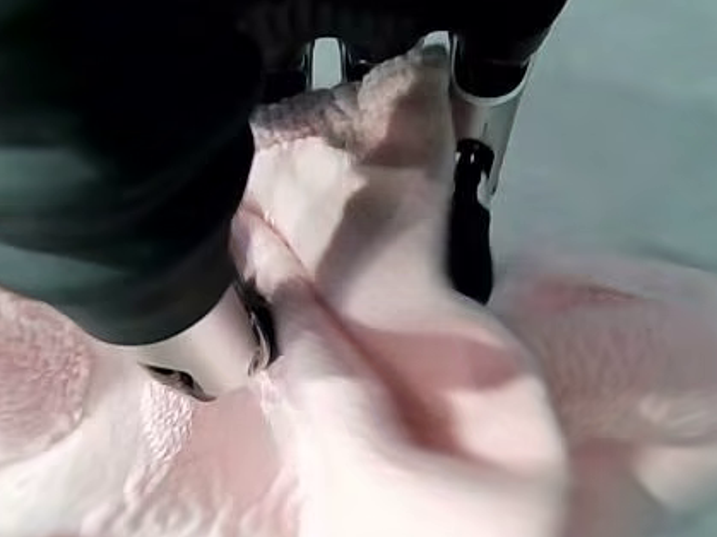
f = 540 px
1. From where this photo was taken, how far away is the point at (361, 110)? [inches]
4.4 inches
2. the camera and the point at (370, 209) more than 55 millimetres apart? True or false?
True
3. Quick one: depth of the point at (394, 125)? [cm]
11.2 centimetres
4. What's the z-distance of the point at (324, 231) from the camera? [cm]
11.4 centimetres
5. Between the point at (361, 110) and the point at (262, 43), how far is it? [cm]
4.2 centimetres
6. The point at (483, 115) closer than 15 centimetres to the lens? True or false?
True
